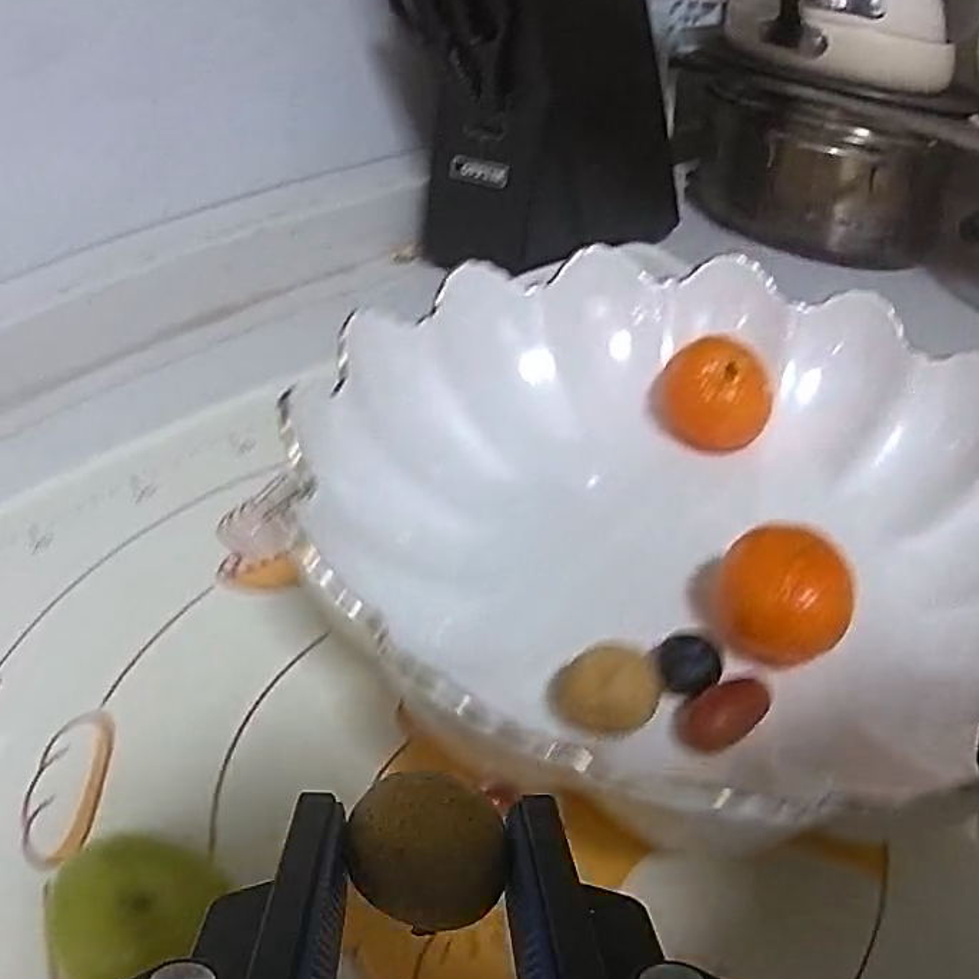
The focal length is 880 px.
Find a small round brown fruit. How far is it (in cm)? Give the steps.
Location: (422, 836)
Endpoints: (425, 772), (425, 931)
Size in the image = 931 - 772 = 159 px
Physical size: about 2.2 cm
Depth = focal length * physical size / size in the image = 880 * 2.2 / 159 = 12.2 cm
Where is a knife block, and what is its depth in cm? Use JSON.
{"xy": [565, 165], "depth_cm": 45.4}
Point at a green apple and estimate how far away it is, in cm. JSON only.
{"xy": [129, 901], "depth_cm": 17.6}
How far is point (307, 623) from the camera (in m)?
0.300
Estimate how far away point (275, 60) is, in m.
0.429
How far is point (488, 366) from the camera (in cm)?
34.8
